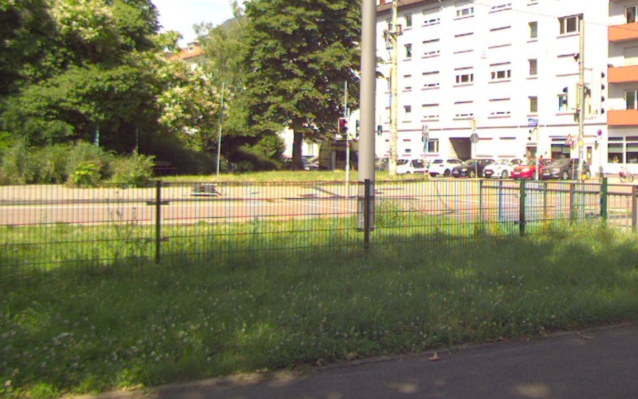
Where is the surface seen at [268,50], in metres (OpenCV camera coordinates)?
(-2.95, -8.71, 41.37)

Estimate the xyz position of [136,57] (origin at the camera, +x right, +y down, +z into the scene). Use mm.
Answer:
(-8458, -6443, 33019)

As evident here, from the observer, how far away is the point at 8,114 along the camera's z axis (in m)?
31.4

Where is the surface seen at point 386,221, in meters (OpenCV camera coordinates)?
(1.34, 0.41, 13.20)

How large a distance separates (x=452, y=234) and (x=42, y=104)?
26.5 metres

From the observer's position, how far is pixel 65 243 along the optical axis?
980cm

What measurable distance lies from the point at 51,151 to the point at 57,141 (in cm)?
113

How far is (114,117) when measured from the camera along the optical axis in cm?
3230

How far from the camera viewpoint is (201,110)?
33.9 meters

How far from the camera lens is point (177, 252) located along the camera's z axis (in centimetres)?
835

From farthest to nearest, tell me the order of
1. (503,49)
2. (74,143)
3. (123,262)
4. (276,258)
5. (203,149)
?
(503,49) > (203,149) > (74,143) > (276,258) > (123,262)

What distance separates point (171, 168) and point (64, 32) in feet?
26.1

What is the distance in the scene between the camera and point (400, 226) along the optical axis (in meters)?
12.0

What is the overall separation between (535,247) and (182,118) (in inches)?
1048

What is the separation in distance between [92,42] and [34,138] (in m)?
4.85

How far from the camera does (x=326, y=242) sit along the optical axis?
9355 mm

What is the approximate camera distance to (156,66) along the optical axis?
32.9 m

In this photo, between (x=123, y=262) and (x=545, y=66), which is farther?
(x=545, y=66)

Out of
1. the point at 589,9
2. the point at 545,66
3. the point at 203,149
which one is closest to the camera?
the point at 203,149

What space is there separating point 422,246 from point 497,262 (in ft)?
5.25

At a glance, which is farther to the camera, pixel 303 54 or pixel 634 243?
pixel 303 54

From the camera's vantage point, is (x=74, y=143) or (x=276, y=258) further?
(x=74, y=143)

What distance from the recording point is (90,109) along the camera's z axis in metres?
31.7
